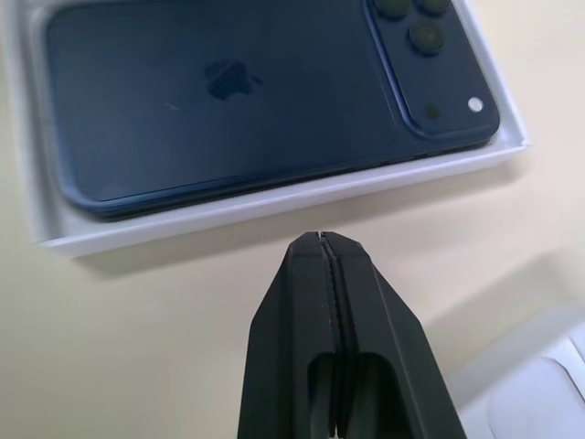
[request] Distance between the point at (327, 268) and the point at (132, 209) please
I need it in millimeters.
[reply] It comes to 72 mm.
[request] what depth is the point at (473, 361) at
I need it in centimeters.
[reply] Roughly 13.4 cm.
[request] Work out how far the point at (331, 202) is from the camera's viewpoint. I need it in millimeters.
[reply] 138 mm from the camera.
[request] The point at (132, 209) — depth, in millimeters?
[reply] Its depth is about 115 mm.
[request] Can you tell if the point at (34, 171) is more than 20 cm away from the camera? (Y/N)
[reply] N
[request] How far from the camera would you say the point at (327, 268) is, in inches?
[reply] Around 3.0 in.
